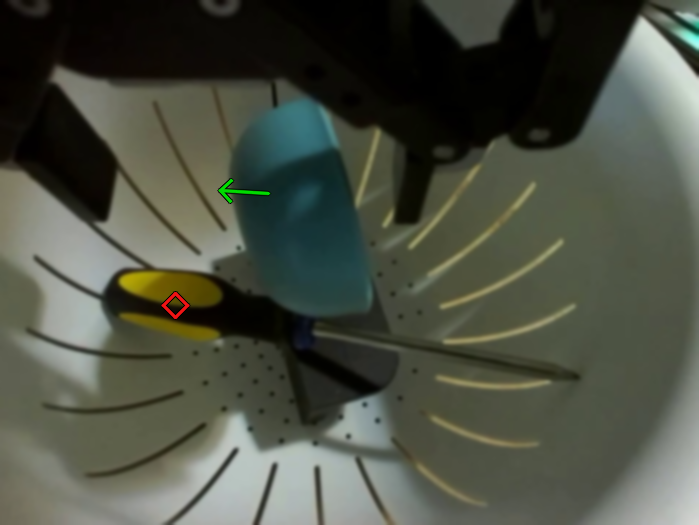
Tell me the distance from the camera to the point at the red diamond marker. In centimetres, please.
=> 21.6 cm.
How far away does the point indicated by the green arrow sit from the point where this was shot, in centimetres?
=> 28.1 cm.
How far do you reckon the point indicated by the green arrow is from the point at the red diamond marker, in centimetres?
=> 8.6 cm.
